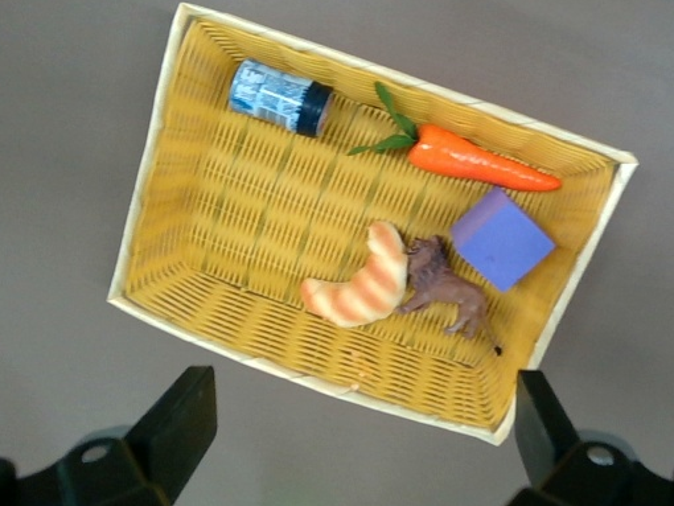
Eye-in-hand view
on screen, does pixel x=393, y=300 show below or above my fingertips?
above

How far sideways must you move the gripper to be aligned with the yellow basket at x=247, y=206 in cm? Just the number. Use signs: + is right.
-14

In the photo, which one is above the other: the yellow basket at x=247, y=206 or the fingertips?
the yellow basket at x=247, y=206

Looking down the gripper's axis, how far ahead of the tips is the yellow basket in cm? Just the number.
34

